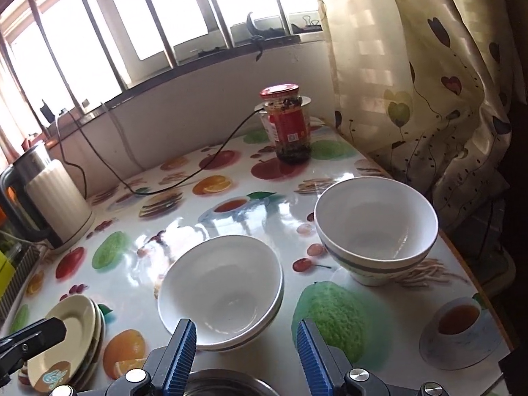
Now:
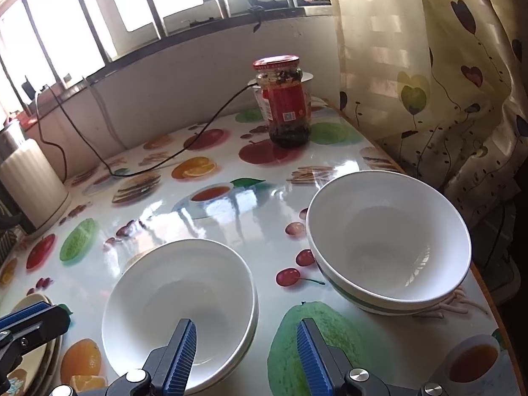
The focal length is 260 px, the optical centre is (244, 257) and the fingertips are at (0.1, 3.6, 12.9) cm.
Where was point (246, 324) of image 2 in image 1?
[273, 297]
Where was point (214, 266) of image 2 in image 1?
[248, 253]
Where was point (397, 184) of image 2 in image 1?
[381, 185]
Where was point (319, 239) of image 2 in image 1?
[326, 231]
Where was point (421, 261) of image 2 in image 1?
[402, 240]
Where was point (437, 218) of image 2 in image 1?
[413, 207]
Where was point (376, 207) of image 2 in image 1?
[366, 204]
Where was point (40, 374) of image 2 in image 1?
[86, 362]
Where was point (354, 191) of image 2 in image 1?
[348, 194]
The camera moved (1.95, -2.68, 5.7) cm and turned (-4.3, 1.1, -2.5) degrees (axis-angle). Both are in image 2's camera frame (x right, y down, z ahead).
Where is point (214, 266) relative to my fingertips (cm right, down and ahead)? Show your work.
In image 1: (248, 253)
Lens distortion: small
With the camera's turn undone = (248, 253) rotated by (4.3, -1.1, 2.5) degrees = (244, 234)
Parallax in y = 234 - 266 = -32 px
Pixels from centre = 234 - 257 = -23 px
Depth = (focal length × move down - pixels from centre × move ahead) / parallax = (260 × (-2.68) - (-23) × 5.7) / (-32) = (-696.8 - (-131.1)) / (-32) = -565.7 / (-32) = 17.7 cm
Right of the camera = (x - centre x) × depth / focal length = (214 - 244) × 17.7 / 260 = -2.0 cm
Down from the camera = (y - centre y) × depth / focal length = (266 - 257) × 17.7 / 260 = 0.6 cm
Offset = (right, down, depth) - fingertips = (-2.0, 0.6, 17.7) - (0.1, 3.6, 12.9) = (-2.1, -3.0, 4.8) cm
Would closing now pinch that exact spot? no
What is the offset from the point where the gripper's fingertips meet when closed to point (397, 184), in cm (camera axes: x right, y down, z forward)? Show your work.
In image 1: (381, 185)
Lens distortion: large, but it has little effect on this depth
With the camera's turn undone = (381, 185) rotated by (4.3, -1.1, 2.5) degrees = (381, 170)
Parallax in x = 381 - 397 = -16 px
Pixels from centre = 381 - 244 = 137 px
Depth = (focal length × move right - pixels from centre × move ahead) / parallax = (260 × 1.95 - 137 × 5.7) / (-16) = (507 - 780.9) / (-16) = -273.9 / (-16) = 17.1 cm
Right of the camera ≈ 11.8 cm
Down from the camera ≈ -5.6 cm
Offset = (right, down, depth) - fingertips = (11.8, -5.6, 17.1) - (0.1, 3.6, 12.9) = (11.7, -9.2, 4.2) cm
Would closing now pinch that exact spot? no
